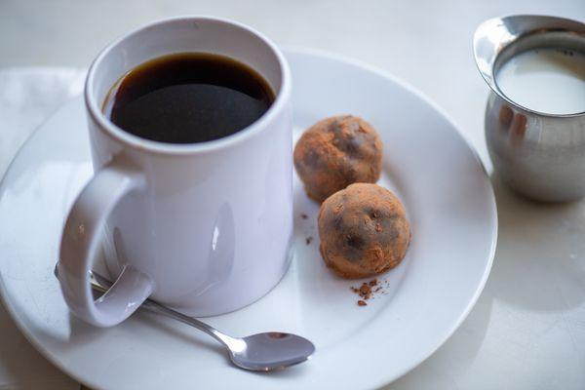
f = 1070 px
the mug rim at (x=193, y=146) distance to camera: 398mm
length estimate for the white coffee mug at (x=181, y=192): 127mm
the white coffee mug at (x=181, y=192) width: 81mm
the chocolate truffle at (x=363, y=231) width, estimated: 41mm
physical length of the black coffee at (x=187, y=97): 70mm
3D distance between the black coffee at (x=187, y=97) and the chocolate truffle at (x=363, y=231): 93mm
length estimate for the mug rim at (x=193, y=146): 76mm
